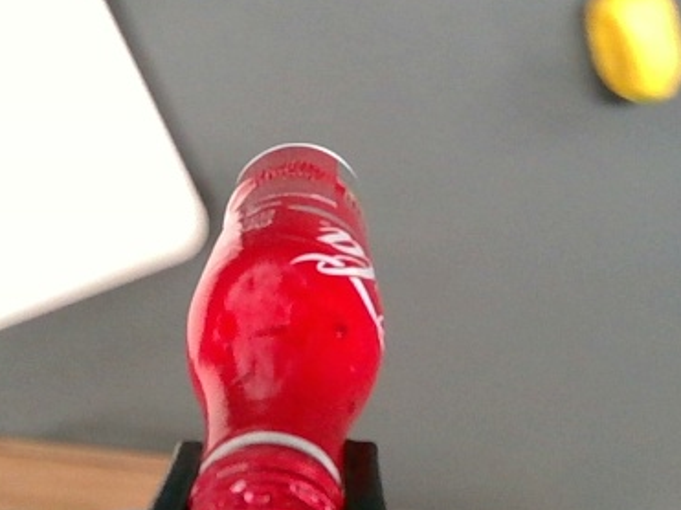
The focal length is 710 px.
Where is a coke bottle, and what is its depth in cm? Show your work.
Location: (285, 312)
Endpoints: (196, 386), (370, 389)
Span in the image = sqrt((370 - 196)^2 + (389 - 386)^2) = 174 px
Real span: about 4.0 cm
Depth = focal length * real span / span in the image = 710 * 4.0 / 174 = 16.3 cm
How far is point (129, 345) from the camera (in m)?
0.571
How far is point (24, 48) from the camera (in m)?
0.479
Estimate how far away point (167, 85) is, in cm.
49.2
